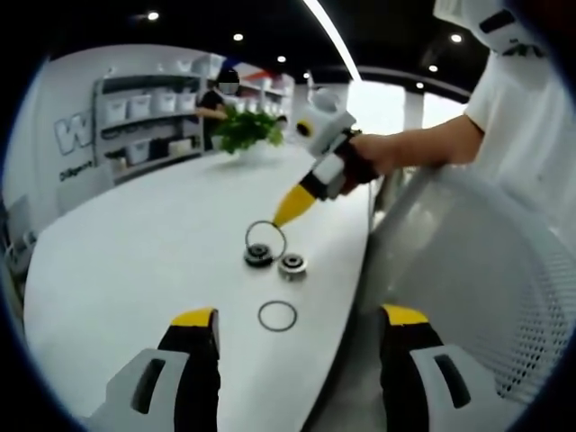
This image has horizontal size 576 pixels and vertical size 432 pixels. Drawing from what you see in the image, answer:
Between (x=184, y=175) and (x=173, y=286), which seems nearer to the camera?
(x=173, y=286)

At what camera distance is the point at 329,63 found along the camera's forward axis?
3.55 m

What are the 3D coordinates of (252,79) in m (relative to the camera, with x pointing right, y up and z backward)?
(-0.842, 2.843, -3.007)

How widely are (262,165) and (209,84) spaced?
2.32m

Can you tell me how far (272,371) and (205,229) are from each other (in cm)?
30.4

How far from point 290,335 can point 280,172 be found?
2.270 feet

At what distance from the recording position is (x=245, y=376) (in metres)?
0.13

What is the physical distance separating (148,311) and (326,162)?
0.29 m

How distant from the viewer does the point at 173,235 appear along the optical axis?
33.8 cm

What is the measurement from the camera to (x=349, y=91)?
4.14 m

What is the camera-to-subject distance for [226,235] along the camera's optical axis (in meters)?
0.35

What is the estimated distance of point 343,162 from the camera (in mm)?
199

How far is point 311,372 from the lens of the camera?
140 millimetres

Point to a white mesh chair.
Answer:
[477, 270]

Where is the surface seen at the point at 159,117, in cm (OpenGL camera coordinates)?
(-154.7, 119.4, -155.2)

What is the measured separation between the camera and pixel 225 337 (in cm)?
16.8

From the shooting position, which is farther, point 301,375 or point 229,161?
point 229,161

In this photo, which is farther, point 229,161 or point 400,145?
point 229,161
